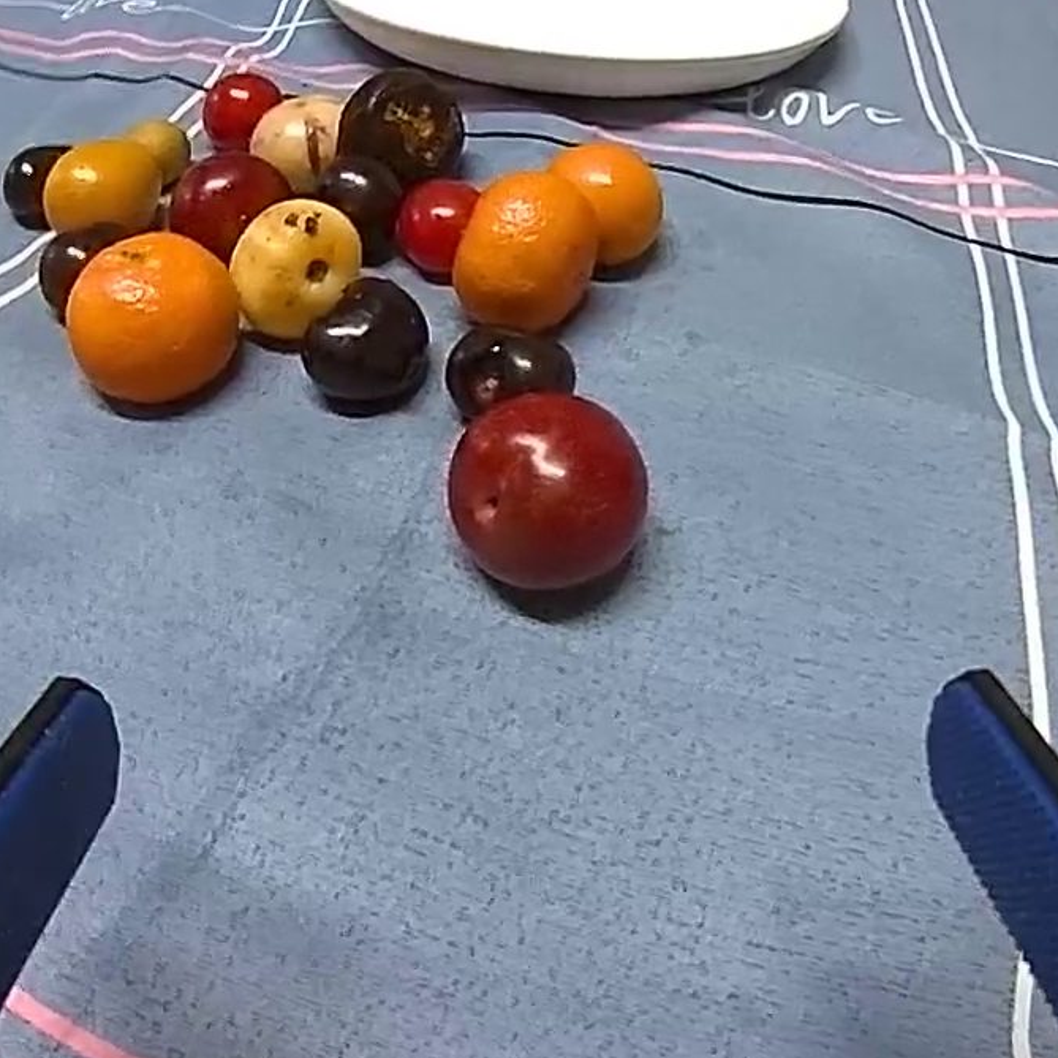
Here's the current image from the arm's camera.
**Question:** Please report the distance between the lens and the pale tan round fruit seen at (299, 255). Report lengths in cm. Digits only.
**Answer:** 25.1

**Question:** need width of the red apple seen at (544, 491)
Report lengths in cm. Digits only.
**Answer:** 4.1

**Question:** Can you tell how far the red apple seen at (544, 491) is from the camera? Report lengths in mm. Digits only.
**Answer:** 191

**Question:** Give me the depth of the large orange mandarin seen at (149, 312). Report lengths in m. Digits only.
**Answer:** 0.226

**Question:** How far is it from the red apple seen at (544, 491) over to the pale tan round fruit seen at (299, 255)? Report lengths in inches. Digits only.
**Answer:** 4.1

